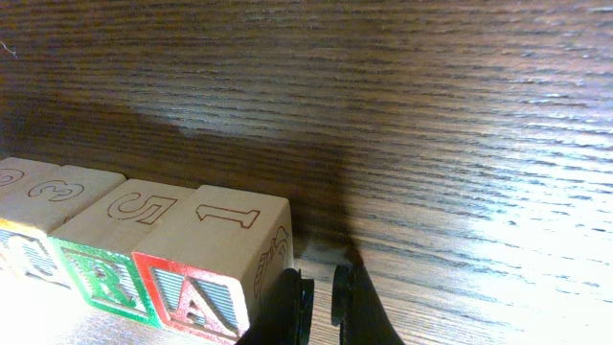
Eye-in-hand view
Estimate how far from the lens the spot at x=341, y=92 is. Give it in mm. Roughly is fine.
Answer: 70 mm.
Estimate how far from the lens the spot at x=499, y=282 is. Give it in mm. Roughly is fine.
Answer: 82 mm.
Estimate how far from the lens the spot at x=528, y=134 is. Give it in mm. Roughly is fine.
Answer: 62 mm.
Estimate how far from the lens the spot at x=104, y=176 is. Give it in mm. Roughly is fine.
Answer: 106 mm.
